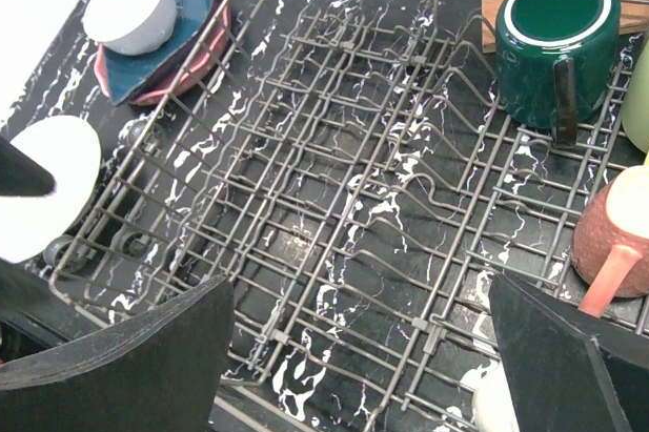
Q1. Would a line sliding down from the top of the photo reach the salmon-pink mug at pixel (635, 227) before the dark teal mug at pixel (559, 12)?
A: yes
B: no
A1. B

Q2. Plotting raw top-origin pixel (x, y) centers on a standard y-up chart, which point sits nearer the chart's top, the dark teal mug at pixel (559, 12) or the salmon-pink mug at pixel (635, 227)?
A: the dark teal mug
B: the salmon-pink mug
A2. B

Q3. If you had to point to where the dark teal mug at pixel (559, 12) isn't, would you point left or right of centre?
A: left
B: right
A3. A

